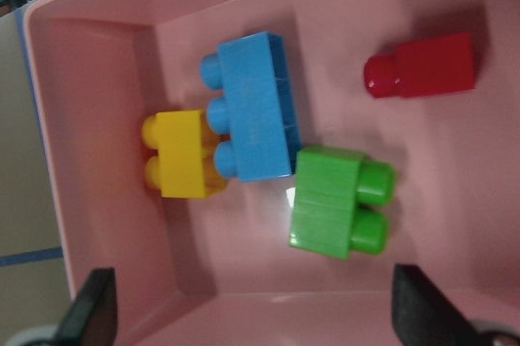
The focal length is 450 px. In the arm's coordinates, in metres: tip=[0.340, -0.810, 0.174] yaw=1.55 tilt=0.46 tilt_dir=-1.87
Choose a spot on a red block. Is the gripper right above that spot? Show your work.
Red block: at (436, 65)
Where the gripper would land: (331, 206)
Offset right in the picture ≈ 0.060 m
Offset up in the picture ≈ 0.083 m
Picture right, in the arm's axes = (cos(yaw), sin(yaw)) = (cos(1.55), sin(1.55)) = (0.021, 1.000)
Picture up, in the arm's axes = (-sin(yaw), cos(yaw)) = (-1.000, 0.021)
Move = offset right · picture right + offset up · picture up = 0.060 · (0.021, 1.000) + 0.083 · (-1.000, 0.021) = (-0.082, 0.062) m
Goal = tip + move = (0.340, -0.810) + (-0.082, 0.062) = (0.258, -0.748) m
Distance to move = √((-0.082)² + 0.062²) = 0.103 m
Lined up (within 0.02 m)? 0.103 ≥ 0.02, so no
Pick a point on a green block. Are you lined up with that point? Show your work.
Green block: at (338, 180)
Where the gripper would land: (331, 206)
Offset right in the picture ≈ 0.005 m
Offset up in the picture ≈ 0.016 m
Picture right, in the arm's axes = (cos(yaw), sin(yaw)) = (cos(1.55), sin(1.55)) = (0.021, 1.000)
Picture up, in the arm's axes = (-sin(yaw), cos(yaw)) = (-1.000, 0.021)
Move = offset right · picture right + offset up · picture up = 0.005 · (0.021, 1.000) + 0.016 · (-1.000, 0.021) = (-0.016, 0.005) m
Goal = tip + move = (0.340, -0.810) + (-0.016, 0.005) = (0.324, -0.805) m
Distance to move = √((-0.016)² + 0.005²) = 0.017 m
Lined up (within 0.02 m)? 0.017 < 0.02, so yes
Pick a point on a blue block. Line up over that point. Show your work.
Blue block: at (256, 112)
Where the gripper would land: (331, 206)
Offset right in the picture ≈ -0.046 m
Offset up in the picture ≈ 0.059 m
Picture right, in the arm's axes = (cos(yaw), sin(yaw)) = (cos(1.55), sin(1.55)) = (0.021, 1.000)
Picture up, in the arm's axes = (-sin(yaw), cos(yaw)) = (-1.000, 0.021)
Move = offset right · picture right + offset up · picture up = -0.046 · (0.021, 1.000) + 0.059 · (-1.000, 0.021) = (-0.060, -0.045) m
Goal = tip + move = (0.340, -0.810) + (-0.060, -0.045) = (0.280, -0.855) m
Distance to move = √((-0.060)² + (-0.045)²) = 0.075 m
Already lined up (within 0.02 m)? 0.075 ≥ 0.02, so no
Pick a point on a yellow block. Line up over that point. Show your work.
Yellow block: at (182, 170)
Where the gripper would land: (331, 206)
Offset right in the picture ≈ -0.106 m
Offset up in the picture ≈ 0.019 m
Picture right, in the arm's axes = (cos(yaw), sin(yaw)) = (cos(1.55), sin(1.55)) = (0.021, 1.000)
Picture up, in the arm's axes = (-sin(yaw), cos(yaw)) = (-1.000, 0.021)
Move = offset right · picture right + offset up · picture up = -0.106 · (0.021, 1.000) + 0.019 · (-1.000, 0.021) = (-0.021, -0.106) m
Goal = tip + move = (0.340, -0.810) + (-0.021, -0.106) = (0.319, -0.916) m
Distance to move = √((-0.021)² + (-0.106)²) = 0.108 m
Already lined up (within 0.02 m)? 0.108 ≥ 0.02, so no
